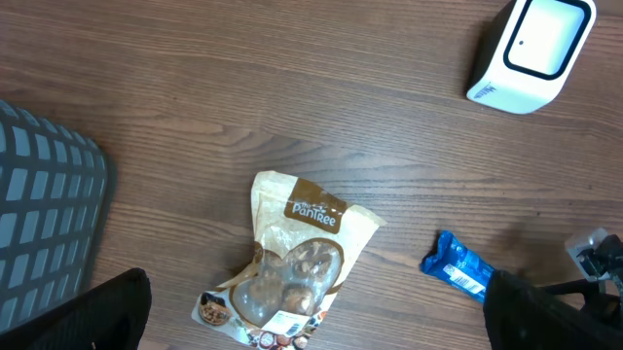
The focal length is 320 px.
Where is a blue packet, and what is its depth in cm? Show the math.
Pixel: (455, 265)
Edges: (451, 284), (469, 250)
Span in the image = √((469 − 451)² + (284 − 250)²) = 38 px
Real span ≈ 4.6 cm
Depth = focal length × real span ÷ span in the image = 320 × 4.6 ÷ 38 = 38.7 cm
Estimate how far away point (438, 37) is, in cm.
42.8
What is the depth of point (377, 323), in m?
0.400
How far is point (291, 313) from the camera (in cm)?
34.9
